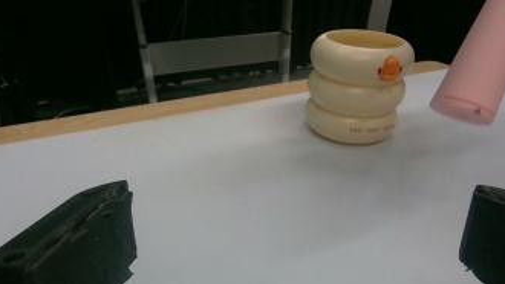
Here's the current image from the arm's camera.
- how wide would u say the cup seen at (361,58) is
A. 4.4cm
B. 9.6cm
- B. 9.6cm
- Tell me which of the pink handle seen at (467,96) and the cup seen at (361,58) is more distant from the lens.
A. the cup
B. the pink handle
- A. the cup
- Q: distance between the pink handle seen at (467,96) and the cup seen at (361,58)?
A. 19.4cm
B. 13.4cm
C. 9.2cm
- B. 13.4cm
